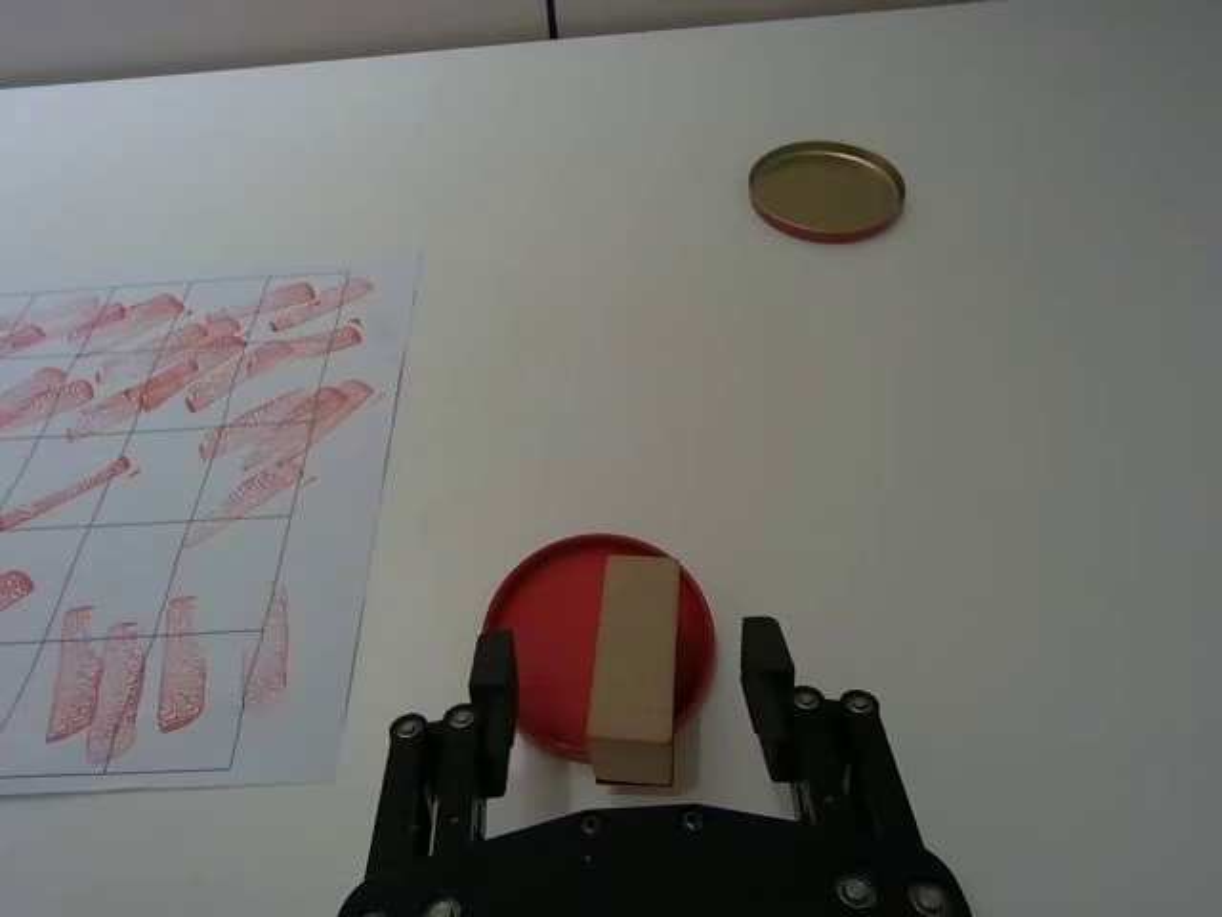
Q1. I'd like to know which is nearer the camera: the gold disc or the stamp.
A1. stamp

Q2. teleop here, will the stamp fit between the pads at 0.87 cm open?
A2. no

Q3. Okay, and how long is the stamp, in cm? No need to be exact. Leave out the unit.
A3. 5

